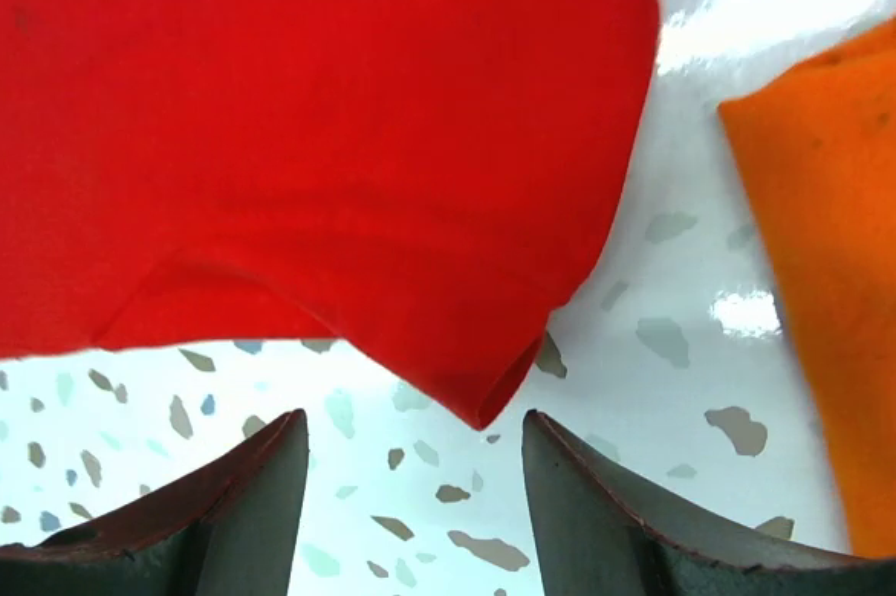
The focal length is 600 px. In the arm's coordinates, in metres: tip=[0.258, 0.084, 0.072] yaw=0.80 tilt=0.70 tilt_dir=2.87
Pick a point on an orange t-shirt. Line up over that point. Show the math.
Orange t-shirt: pixel (835, 208)
Where the gripper would land: (466, 378)
Gap right in the picture ≈ 0.088 m
Gap up in the picture ≈ 0.053 m
Picture right, in the arm's axes = (cos(yaw), sin(yaw)) = (cos(0.80), sin(0.80)) = (0.697, 0.717)
Picture up, in the arm's axes = (-sin(yaw), cos(yaw)) = (-0.717, 0.697)
Move = gap right * picture right + gap up * picture up = 0.088 * (0.697, 0.717) + 0.053 * (-0.717, 0.697) = (0.023, 0.100) m
New position = tip + move = (0.258, 0.084) + (0.023, 0.100) = (0.281, 0.184) m
Distance to move = sqrt(0.023^2 + 0.100^2) = 0.103 m
Lined up already (within 0.02 m)? 0.103 >= 0.02, so no
